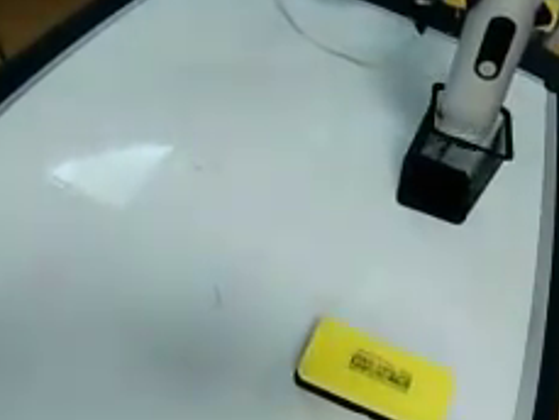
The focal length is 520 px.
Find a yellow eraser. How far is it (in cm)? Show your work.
Pixel: (362, 372)
Endpoints: (305, 348), (448, 409)
Size in the image = √((448 - 305)² + (409 - 348)²) = 155 px
Physical size ≈ 11.1 cm
Distance from the camera = focal length × physical size / size in the image = 520 × 11.1 / 155 = 37.2 cm
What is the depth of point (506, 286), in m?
0.46
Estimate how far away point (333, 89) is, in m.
0.56
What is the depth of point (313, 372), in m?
0.35
